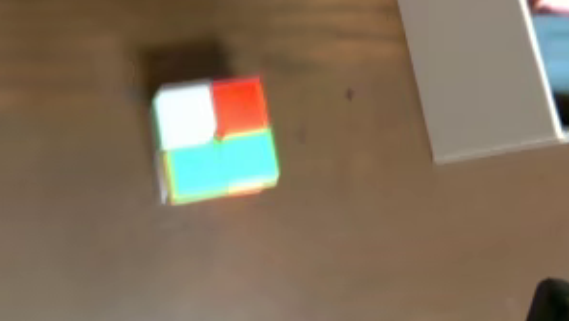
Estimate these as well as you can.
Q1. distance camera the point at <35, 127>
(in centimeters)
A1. 31.0

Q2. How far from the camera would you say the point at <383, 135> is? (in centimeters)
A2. 36.5

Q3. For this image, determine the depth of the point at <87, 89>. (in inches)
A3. 12.6

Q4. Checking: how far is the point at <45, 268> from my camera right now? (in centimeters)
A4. 30.6

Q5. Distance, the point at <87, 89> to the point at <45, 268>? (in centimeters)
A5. 9.3

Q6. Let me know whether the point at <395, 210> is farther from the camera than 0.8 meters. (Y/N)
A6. N

